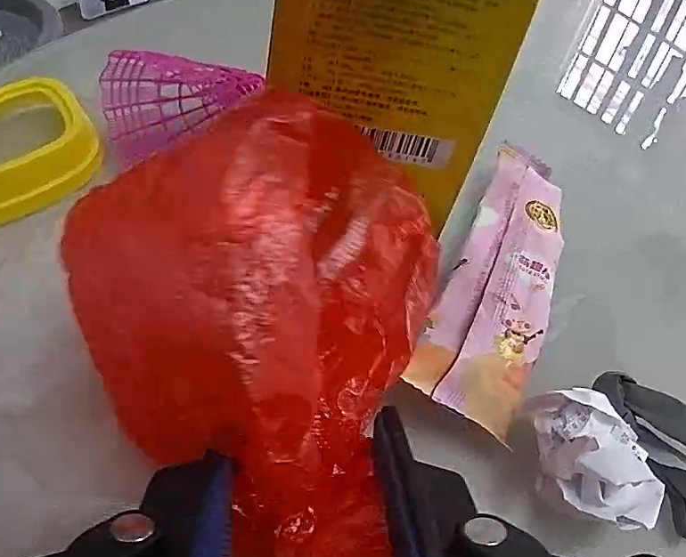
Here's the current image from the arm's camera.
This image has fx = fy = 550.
### What's the camera depth reading for the grey cloth at <669, 451>?
(a) 32.7 centimetres
(b) 22.5 centimetres
(c) 15.4 centimetres
c

### What's the camera depth reading for the pink wrapper at <500, 300>?
(a) 59.1 centimetres
(b) 17.4 centimetres
(c) 9.5 centimetres
(d) 32.1 centimetres
b

### What's the camera depth reading for the red plastic bag at <250, 273>?
(a) 10.0 centimetres
(b) 6.9 centimetres
a

### What's the camera depth reading for the crumpled paper ball at <598, 460>?
(a) 13.2 centimetres
(b) 38.9 centimetres
(c) 19.0 centimetres
(d) 27.2 centimetres
a

### What's the camera depth reading for the surface at <347, 38>?
(a) 13.0 centimetres
(b) 6.4 centimetres
(c) 1.6 centimetres
(d) 3.2 centimetres
a

### What's the camera depth reading for the surface at <296, 241>?
(a) 10.6 centimetres
(b) 21.3 centimetres
a

### Give me the depth of the surface at <392, 291>.
(a) 17.9 centimetres
(b) 11.8 centimetres
b

